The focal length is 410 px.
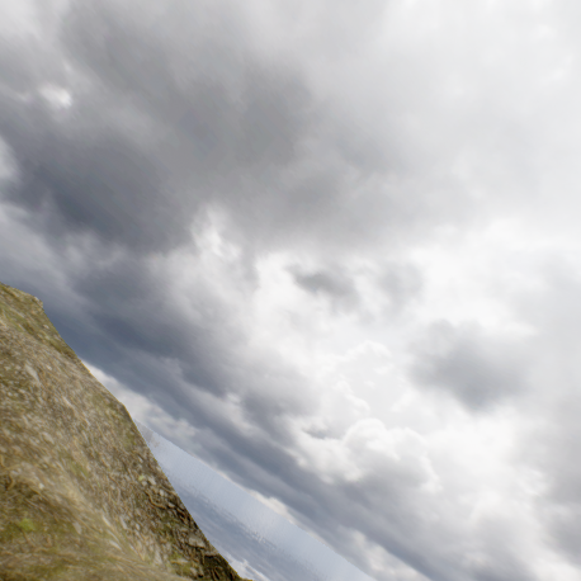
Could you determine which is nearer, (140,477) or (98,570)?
(98,570)

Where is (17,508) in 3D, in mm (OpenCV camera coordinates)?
(-13520, 10776, 17851)

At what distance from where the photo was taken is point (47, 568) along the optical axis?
1497 cm

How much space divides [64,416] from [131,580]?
68.8ft

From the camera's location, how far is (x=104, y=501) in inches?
1192

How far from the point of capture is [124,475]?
37.4m

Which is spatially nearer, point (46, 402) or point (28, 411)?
point (28, 411)

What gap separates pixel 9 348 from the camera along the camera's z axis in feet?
106

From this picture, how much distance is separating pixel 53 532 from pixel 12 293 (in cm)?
5389

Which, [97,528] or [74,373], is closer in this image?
[97,528]

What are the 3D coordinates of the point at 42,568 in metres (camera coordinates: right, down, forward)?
(-10.33, 11.61, 14.86)

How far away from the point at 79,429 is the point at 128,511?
875cm

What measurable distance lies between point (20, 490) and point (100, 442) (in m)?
19.4

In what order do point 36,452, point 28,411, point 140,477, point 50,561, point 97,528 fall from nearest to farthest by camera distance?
point 50,561, point 97,528, point 36,452, point 28,411, point 140,477

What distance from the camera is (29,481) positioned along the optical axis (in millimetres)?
20428

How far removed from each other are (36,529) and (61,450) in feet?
38.2

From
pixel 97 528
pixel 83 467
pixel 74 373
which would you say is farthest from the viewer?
pixel 74 373

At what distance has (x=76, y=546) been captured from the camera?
17.8 m

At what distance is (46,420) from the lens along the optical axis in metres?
29.2

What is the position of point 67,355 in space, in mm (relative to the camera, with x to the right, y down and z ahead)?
(-32299, 9669, 55203)

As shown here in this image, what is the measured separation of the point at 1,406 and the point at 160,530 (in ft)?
65.3

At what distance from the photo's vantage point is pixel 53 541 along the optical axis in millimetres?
17154

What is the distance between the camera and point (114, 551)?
65.8 feet
